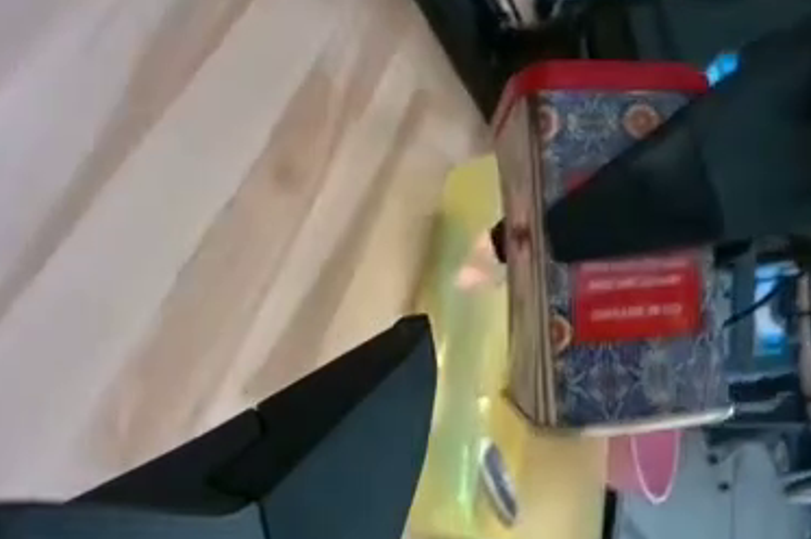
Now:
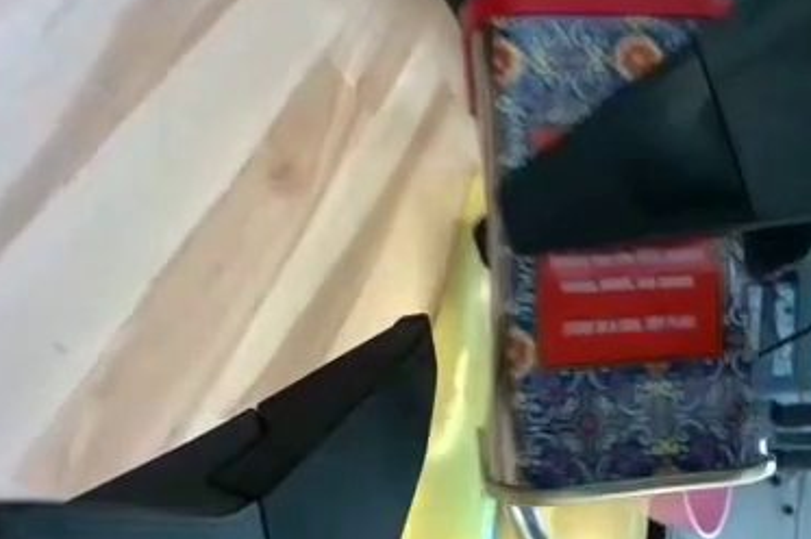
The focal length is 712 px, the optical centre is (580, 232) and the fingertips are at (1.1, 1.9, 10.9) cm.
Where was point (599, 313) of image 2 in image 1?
[615, 304]
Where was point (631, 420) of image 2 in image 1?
[637, 378]
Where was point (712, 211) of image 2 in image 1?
[695, 232]
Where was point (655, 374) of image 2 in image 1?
[653, 347]
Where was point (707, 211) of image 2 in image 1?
[693, 232]
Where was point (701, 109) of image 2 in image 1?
[689, 162]
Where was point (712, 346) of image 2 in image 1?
[692, 326]
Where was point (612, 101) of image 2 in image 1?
[625, 153]
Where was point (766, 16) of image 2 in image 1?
[733, 100]
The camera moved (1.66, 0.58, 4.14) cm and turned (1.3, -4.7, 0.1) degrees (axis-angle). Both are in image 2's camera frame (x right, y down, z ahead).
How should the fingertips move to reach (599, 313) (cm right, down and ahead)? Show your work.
Same point in image 1: (615, 304)
Lens distortion: small
Corrected for the turn = (615, 304) rotated by (-1.3, 4.7, -0.1) degrees = (674, 321)
Parallax in x = 674 − 599 = 75 px
Pixels from centre = 674 − 580 = 94 px
Depth = (focal length × move right − pixels from centre × move ahead) ÷ parallax = (712 × 1.66 − 94 × 4.14) ÷ 75 = (1181.92 − 389.16) ÷ 75 = 792.76 ÷ 75 = 10.6 cm
Right of the camera = (x − centre x) × depth ÷ focal length = (599 − 580) × 10.6 ÷ 712 = 0.3 cm
Down from the camera = (y − centre y) × depth ÷ focal length = (313 − 232) × 10.6 ÷ 712 = 1.2 cm
Offset = (right, down, depth) − fingertips = (0.3, 1.2, 10.6) − (1.1, 1.9, 10.9) = (-0.8, -0.7, -0.3) cm
Between the fingers? yes
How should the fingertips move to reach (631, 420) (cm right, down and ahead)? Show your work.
Same point in image 1: (637, 378)
Lens distortion: small
Corrected for the turn = (637, 378) rotated by (-1.3, 4.7, -0.1) degrees = (697, 396)
Parallax in x = 697 − 631 = 66 px
Pixels from centre = 697 − 580 = 117 px
Depth = (focal length × move right − pixels from centre × move ahead) ÷ parallax = (712 × 1.66 − 117 × 4.14) ÷ 66 = (1181.92 − 484.38) ÷ 66 = 697.54 ÷ 66 = 10.6 cm
Right of the camera = (x − centre x) × depth ÷ focal length = (631 − 580) × 10.6 ÷ 712 = 0.8 cm
Down from the camera = (y − centre y) × depth ÷ focal length = (420 − 232) × 10.6 ÷ 712 = 2.8 cm
Offset = (right, down, depth) − fingertips = (0.8, 2.8, 10.6) − (1.1, 1.9, 10.9) = (-0.3, 0.9, -0.3) cm
Between the fingers? yes
